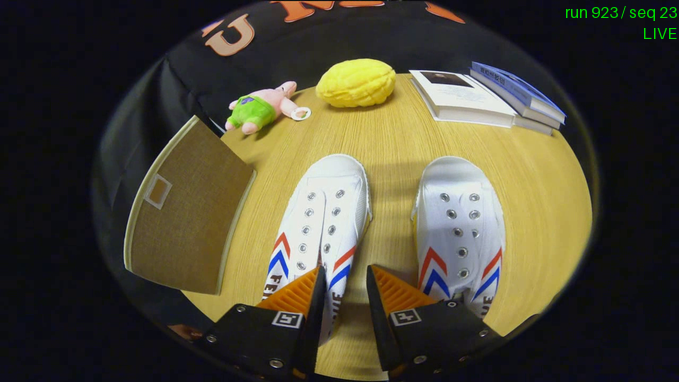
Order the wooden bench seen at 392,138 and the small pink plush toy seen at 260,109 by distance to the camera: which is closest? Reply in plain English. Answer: The wooden bench, I think.
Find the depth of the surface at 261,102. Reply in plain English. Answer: Approximately 32.0 cm.
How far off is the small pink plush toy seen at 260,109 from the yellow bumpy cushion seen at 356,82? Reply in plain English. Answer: approx 23.6 cm
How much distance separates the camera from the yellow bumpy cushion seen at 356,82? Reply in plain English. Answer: 23.8 cm or so.
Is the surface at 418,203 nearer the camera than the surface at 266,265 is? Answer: yes
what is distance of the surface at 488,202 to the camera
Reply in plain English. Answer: About 11.0 cm from the camera.
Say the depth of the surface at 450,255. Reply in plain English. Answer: 10.1 cm or so.
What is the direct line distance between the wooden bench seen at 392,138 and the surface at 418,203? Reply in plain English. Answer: I get 15.0 cm.
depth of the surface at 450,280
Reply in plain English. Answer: 9.0 cm from the camera.
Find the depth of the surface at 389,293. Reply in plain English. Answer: Depth: 9.4 cm.
